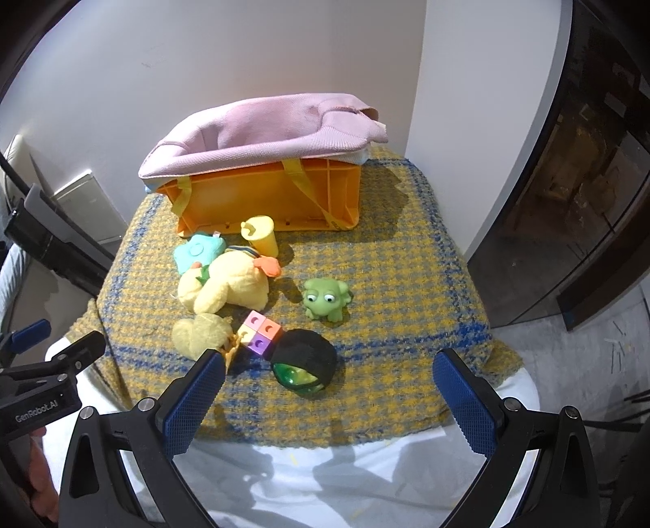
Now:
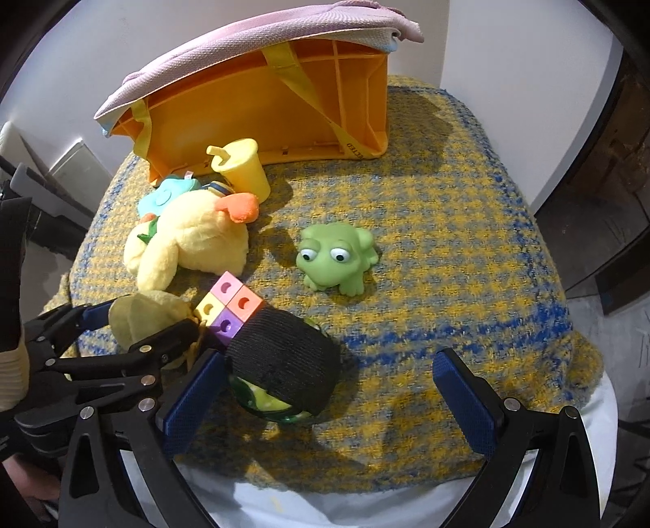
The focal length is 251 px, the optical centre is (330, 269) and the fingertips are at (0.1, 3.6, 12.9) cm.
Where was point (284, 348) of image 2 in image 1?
[315, 349]
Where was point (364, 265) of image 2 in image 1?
[342, 303]
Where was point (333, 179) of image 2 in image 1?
[321, 245]
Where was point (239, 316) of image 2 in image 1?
[266, 337]
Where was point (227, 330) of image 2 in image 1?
[259, 346]
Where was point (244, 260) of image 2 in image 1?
[267, 299]
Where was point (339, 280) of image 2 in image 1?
[328, 312]
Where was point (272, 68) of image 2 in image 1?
[287, 173]
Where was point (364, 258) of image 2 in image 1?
[342, 299]
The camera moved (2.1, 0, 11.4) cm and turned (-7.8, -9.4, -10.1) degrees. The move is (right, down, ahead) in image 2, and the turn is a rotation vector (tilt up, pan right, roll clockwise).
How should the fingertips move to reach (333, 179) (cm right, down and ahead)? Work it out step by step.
Same point in image 1: (321, 245)
Lens distortion: too large to triangulate
Estimated depth ≈ 21.6 cm
Right of the camera ≈ 0.3 cm
Down from the camera ≈ -8.1 cm
From the fingertips = (right, down, depth) − fingertips = (0.3, -8.1, 21.6) − (0.1, 3.6, 12.9) = (0.2, -11.7, 8.7) cm
Would the fingertips close on that exact spot? no
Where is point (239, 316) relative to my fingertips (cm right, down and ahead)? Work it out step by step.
Same point in image 1: (266, 337)
Lens distortion: small
Without the rotation = (266, 337) rotated by (7.8, 9.4, 10.1) degrees = (302, 292)
Disparity in x = 302 − 239 = 63 px
Pixels from centre = 302 − 330 = -28 px
Depth = (focal length × move right − pixels from centre × move ahead) / disparity = (251 × 2.1 − (-28) × 11.4) / 63 = (527.1 − (-319.2)) / 63 = 846.3 / 63 = 13.4 cm
Right of the camera ≈ -5.2 cm
Down from the camera ≈ 2.7 cm
From the fingertips = (right, down, depth) − fingertips = (-5.2, 2.7, 13.4) − (0.1, 3.6, 12.9) = (-5.3, -0.9, 0.5) cm
Would the fingertips close on that exact spot? no
